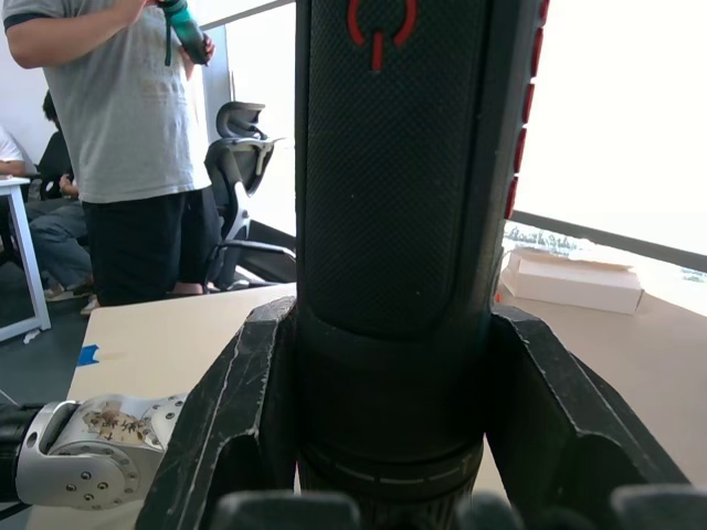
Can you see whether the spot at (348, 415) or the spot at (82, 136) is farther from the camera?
The spot at (82, 136).
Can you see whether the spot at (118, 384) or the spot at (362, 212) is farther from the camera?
The spot at (118, 384).
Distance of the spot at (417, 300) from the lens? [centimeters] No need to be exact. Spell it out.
Six centimetres.
